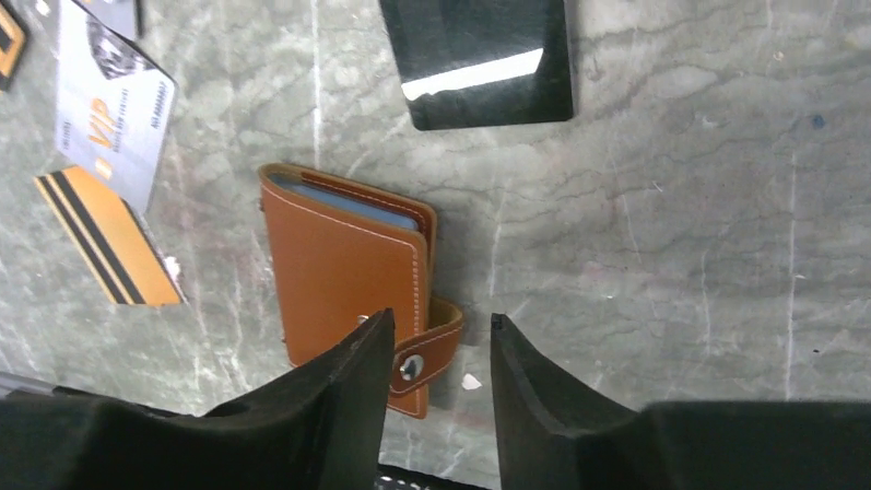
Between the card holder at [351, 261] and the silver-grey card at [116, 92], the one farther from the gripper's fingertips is the silver-grey card.
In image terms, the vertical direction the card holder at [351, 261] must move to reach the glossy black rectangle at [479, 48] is up.
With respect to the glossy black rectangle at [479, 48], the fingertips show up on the left side of the frame.
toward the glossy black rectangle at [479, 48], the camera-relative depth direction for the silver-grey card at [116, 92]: closer
